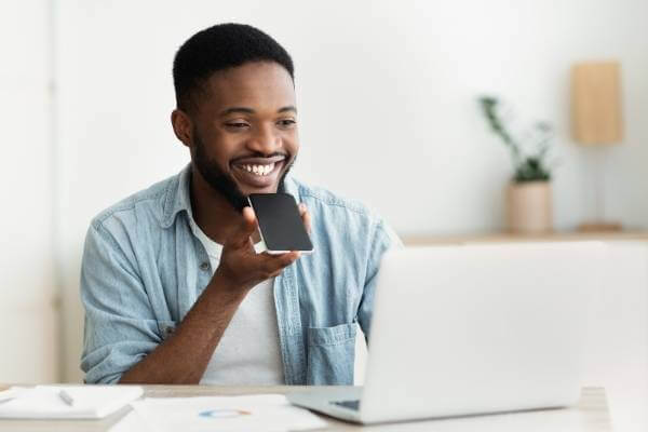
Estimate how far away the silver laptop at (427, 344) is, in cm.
180.5
